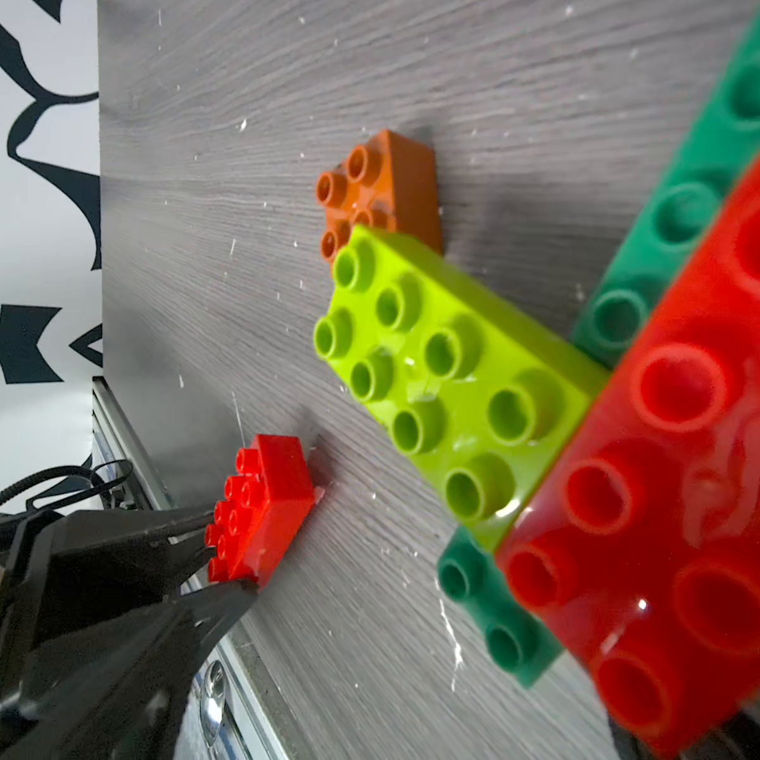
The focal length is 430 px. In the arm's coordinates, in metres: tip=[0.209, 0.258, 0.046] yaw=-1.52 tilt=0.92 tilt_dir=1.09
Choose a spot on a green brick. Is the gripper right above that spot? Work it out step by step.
Green brick: at (478, 389)
Spot straight below the gripper: (504, 573)
Error right in the image ≈ 0.022 m, ignoring height (the point only appears left of the landing spot because of the viewpoint)
Error up in the image ≈ 0.051 m
Image right, in the arm's axes = (cos(yaw), sin(yaw)) = (cos(-1.52), sin(-1.52)) = (0.051, -0.999)
Image up, in the arm's axes = (-sin(yaw), cos(yaw)) = (0.999, 0.051)
Move = error right * image right + error up * image up = 0.022 * (0.051, -0.999) + 0.051 * (0.999, 0.051) = (0.052, -0.019) m
Goal = tip + move = (0.209, 0.258) + (0.052, -0.019) = (0.261, 0.239) m
Distance to move = sqrt(0.052^2 + (-0.019)^2) = 0.055 m
Lined up (within 0.02 m)? 0.055 >= 0.02, so no
